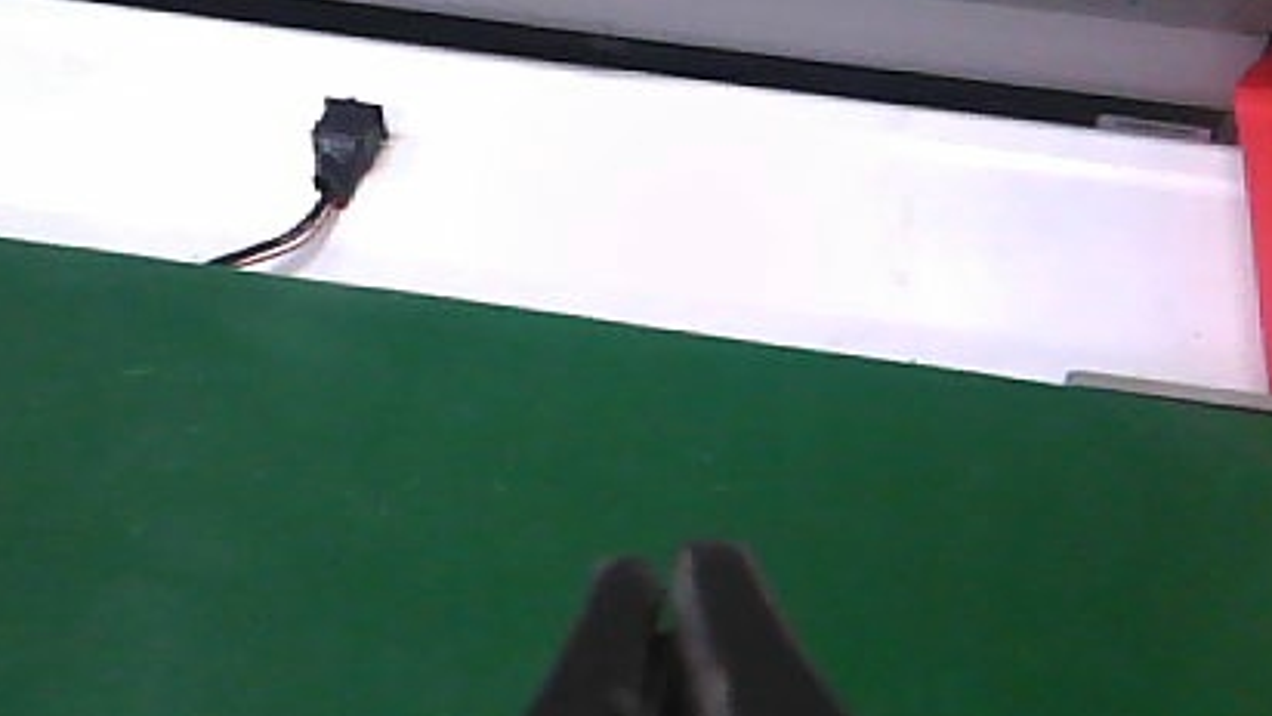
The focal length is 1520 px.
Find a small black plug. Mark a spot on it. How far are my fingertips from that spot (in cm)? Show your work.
Where the fingertips would meet: pixel (696, 674), depth ≈ 11.7 cm
Small black plug: pixel (347, 137), depth ≈ 51.9 cm
Forward = object depth - fingertip depth = 51.9 - 11.7 = 40.2 cm
Right of the fingertips ≈ -10.9 cm
Down from the fingertips ≈ -7.3 cm
Distance = √(forward² + right² + down²) = √(40.2² + (-10.9)² + (-7.3)²) = 42.3 cm
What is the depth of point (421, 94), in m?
0.551
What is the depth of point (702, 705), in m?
0.088
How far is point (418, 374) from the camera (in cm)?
37.1
